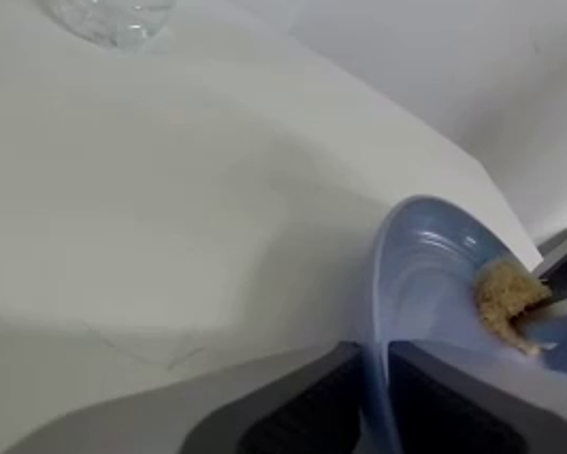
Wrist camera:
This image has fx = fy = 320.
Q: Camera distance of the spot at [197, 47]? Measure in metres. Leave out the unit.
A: 0.225
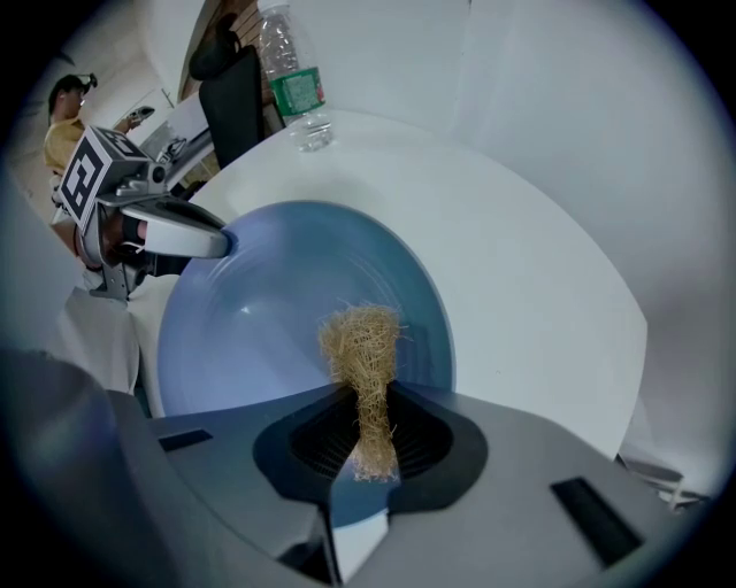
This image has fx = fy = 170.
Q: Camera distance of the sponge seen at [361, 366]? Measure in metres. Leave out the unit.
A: 0.105
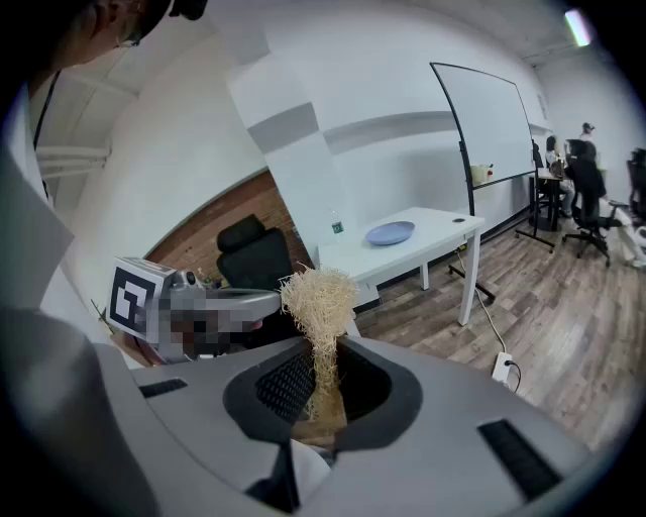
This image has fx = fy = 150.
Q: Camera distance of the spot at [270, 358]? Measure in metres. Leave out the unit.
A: 0.067
